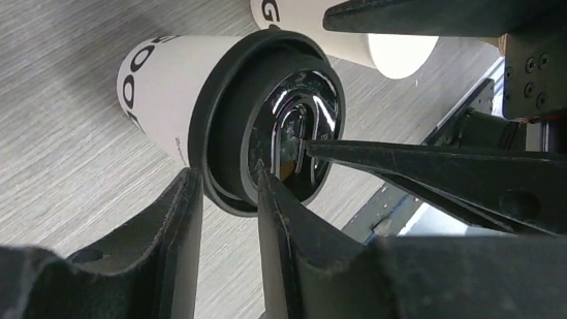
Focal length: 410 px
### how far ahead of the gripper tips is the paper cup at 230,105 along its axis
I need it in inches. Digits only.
1.0

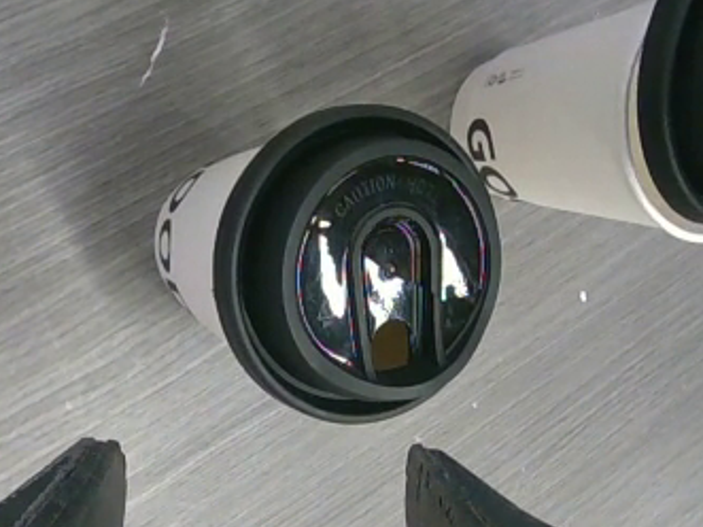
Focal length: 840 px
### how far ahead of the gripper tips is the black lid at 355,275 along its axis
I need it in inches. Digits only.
2.9

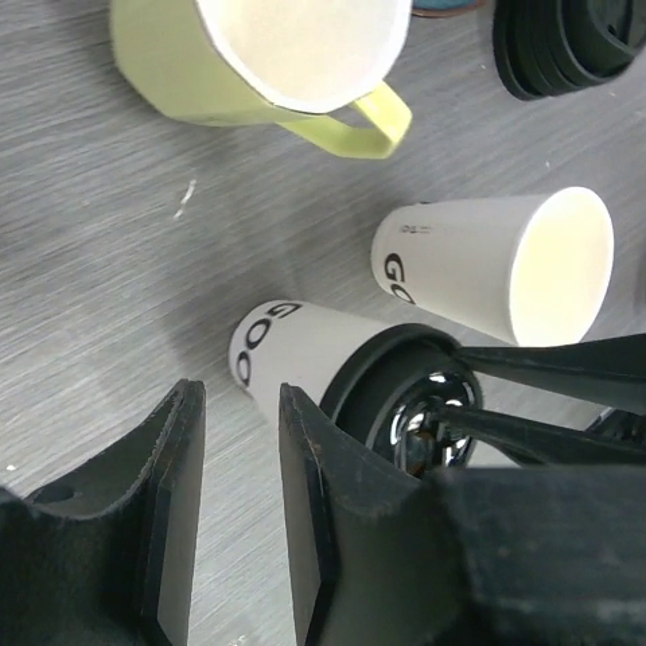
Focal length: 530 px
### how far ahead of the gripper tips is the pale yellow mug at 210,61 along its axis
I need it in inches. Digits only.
3.1

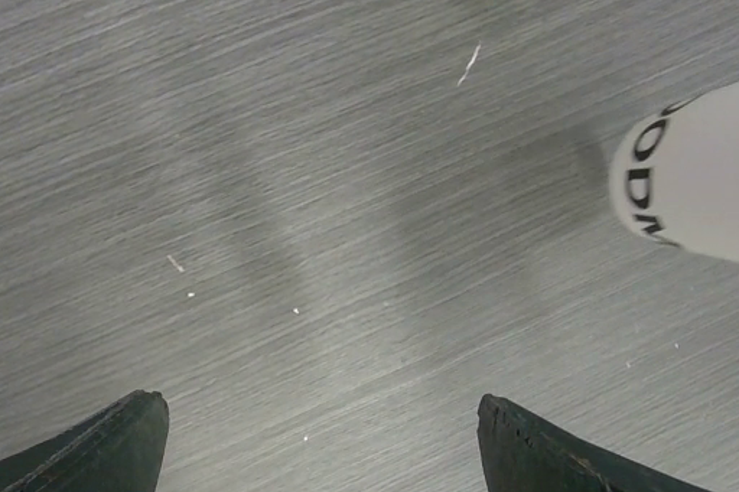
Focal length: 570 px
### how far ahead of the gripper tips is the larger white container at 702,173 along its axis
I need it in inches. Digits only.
3.8

